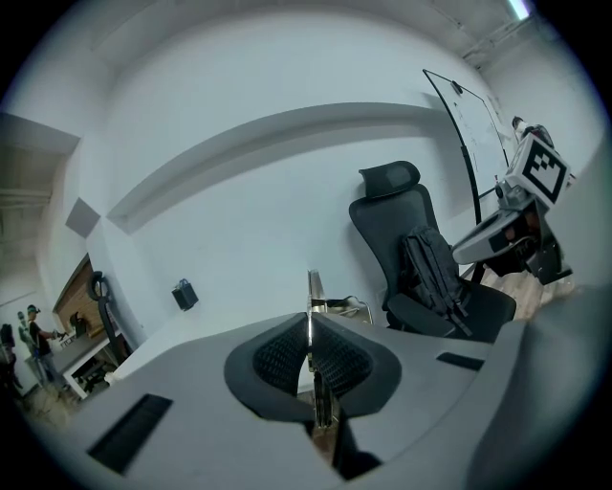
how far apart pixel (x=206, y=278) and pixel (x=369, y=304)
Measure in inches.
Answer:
42.1 inches
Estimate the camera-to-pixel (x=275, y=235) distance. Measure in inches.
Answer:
30.4 inches
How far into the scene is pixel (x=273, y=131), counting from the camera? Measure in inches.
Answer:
26.5 inches
